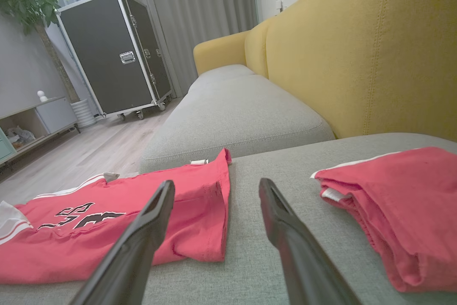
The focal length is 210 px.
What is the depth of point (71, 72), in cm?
309.2
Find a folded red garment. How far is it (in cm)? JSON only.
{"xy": [408, 203], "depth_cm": 15.4}
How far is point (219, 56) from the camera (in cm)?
245.0
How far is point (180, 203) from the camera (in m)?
0.222
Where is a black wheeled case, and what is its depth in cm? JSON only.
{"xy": [112, 55], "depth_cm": 225.9}
